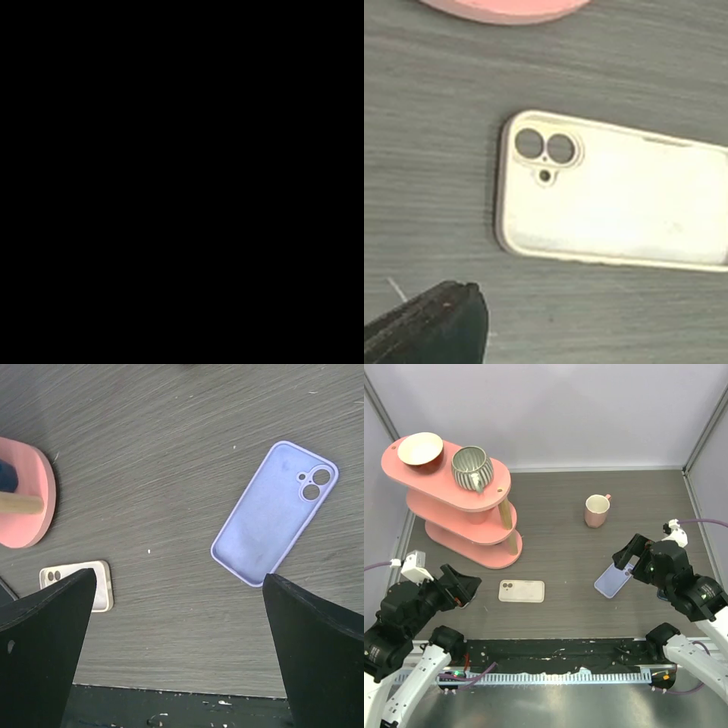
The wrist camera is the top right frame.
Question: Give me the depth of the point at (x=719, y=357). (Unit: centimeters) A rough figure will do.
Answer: The depth is 42 cm.

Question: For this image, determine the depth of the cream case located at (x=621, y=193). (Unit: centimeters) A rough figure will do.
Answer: Somewhere near 41 cm.

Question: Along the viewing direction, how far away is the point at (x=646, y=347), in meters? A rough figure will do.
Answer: About 0.41 m from the camera.

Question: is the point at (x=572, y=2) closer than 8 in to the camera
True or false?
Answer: False

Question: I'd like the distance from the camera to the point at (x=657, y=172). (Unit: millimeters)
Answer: Looks like 426 mm.

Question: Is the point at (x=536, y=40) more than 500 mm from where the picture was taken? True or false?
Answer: False

